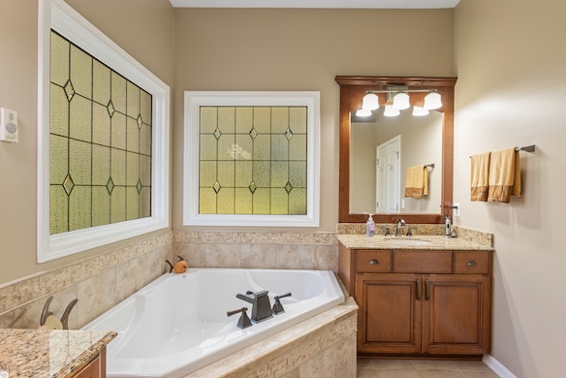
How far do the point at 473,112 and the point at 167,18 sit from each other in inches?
105

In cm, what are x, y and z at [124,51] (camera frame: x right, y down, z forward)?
(-102, -89, 210)

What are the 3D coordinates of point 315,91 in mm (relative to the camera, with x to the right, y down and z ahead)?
(293, -873, 2869)

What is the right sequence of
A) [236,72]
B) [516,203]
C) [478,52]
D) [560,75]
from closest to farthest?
[560,75], [516,203], [478,52], [236,72]

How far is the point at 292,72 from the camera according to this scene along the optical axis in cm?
288

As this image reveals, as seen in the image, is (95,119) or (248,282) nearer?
(95,119)

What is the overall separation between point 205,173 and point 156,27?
4.14ft

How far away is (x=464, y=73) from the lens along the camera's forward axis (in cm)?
267

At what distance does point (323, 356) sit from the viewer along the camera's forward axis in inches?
74.4

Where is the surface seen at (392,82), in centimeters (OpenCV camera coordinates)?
(98, -95, 285)

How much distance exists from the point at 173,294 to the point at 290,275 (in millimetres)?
938

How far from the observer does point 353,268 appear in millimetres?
2352

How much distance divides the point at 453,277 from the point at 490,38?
5.79 ft

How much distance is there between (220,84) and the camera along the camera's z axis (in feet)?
9.56

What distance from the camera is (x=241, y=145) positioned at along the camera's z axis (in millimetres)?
3008

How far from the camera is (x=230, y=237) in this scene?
293 cm

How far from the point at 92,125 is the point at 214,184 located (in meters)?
1.24

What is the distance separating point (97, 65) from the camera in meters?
1.96

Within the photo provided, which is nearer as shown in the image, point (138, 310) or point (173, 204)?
point (138, 310)

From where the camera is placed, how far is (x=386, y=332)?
2.33 m

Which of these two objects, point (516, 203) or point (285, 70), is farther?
point (285, 70)

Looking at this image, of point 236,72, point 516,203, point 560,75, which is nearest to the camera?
point 560,75

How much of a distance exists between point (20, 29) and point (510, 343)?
3143 millimetres
